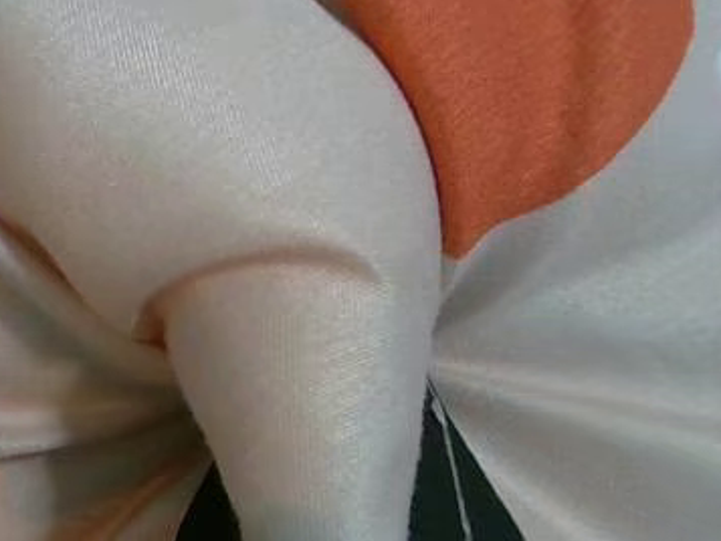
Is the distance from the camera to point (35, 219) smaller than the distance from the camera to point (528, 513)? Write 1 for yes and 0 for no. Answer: 1
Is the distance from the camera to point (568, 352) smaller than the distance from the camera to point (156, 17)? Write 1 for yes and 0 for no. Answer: 0
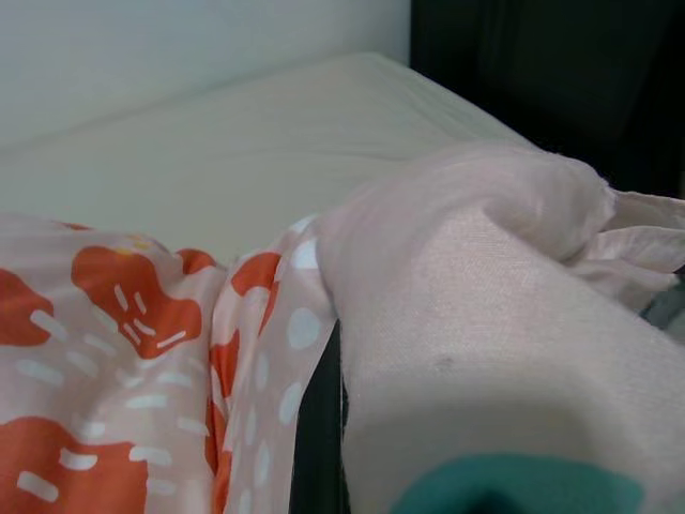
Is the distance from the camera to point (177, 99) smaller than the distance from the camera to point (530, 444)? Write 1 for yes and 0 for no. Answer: 0
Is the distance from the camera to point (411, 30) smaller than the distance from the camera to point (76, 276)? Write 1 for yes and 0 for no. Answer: 0
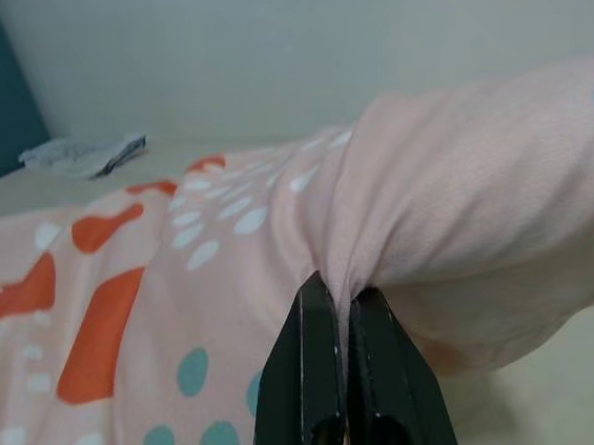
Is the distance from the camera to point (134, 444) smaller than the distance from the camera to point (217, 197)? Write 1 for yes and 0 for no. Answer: 1
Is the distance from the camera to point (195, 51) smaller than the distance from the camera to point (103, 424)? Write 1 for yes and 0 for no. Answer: 0
